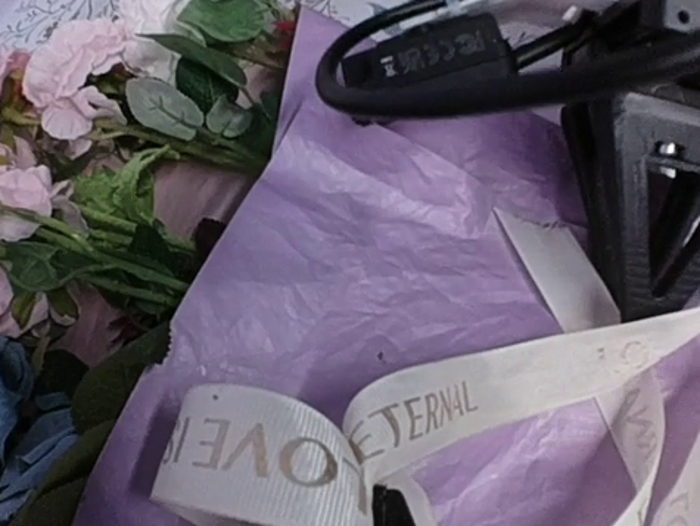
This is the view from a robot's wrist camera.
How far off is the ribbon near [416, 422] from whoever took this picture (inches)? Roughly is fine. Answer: Maybe 5 in.
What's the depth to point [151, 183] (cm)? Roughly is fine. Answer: Maybe 22 cm.
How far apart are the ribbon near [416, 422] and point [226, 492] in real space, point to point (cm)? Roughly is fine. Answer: approx 7 cm
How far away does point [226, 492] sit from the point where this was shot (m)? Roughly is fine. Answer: Looks like 0.08 m.
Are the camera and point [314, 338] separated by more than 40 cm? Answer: No.
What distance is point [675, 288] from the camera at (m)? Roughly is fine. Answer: It's about 0.14 m away.
